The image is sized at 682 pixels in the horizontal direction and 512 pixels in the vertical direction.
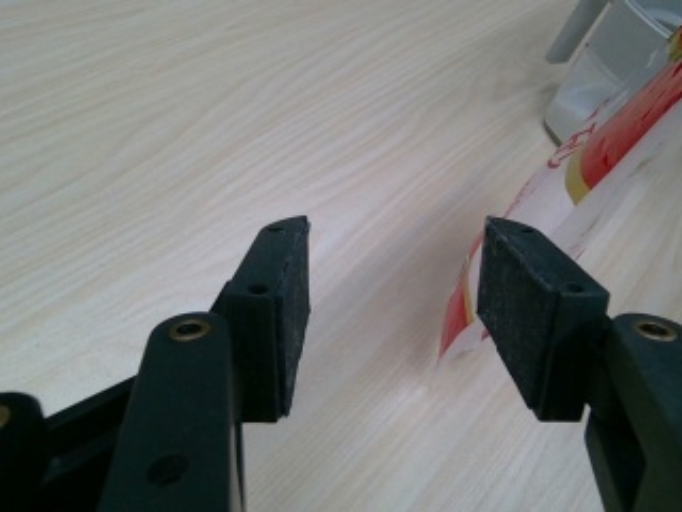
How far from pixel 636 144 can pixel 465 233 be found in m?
0.180

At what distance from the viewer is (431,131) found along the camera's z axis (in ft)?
1.092

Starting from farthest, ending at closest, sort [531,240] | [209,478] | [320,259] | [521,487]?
[320,259]
[521,487]
[531,240]
[209,478]

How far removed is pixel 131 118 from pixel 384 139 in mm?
165

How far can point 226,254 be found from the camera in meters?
0.252

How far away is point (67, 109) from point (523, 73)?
35.2 cm

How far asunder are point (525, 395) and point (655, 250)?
0.276 m

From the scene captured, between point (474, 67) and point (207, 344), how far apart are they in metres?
0.384

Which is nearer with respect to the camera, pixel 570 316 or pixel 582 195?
pixel 570 316

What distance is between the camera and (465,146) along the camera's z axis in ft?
1.080

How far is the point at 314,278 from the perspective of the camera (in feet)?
0.822

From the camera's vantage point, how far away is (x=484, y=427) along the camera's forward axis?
217mm

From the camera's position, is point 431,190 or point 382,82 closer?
point 431,190

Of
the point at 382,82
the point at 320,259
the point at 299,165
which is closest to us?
the point at 320,259

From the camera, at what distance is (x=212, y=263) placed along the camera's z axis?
0.813 ft

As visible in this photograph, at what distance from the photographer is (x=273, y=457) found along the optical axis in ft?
0.653

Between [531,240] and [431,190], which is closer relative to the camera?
[531,240]

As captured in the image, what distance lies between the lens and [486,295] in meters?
0.112

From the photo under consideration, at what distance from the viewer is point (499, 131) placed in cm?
34.4

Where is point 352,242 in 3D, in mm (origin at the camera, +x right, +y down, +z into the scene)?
(7, -8, 268)

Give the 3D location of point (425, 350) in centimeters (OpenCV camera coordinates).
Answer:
(4.4, 4.9, 23.6)

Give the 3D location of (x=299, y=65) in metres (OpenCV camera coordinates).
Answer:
(-0.031, -0.146, 0.355)

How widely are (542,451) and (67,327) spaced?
23.1cm
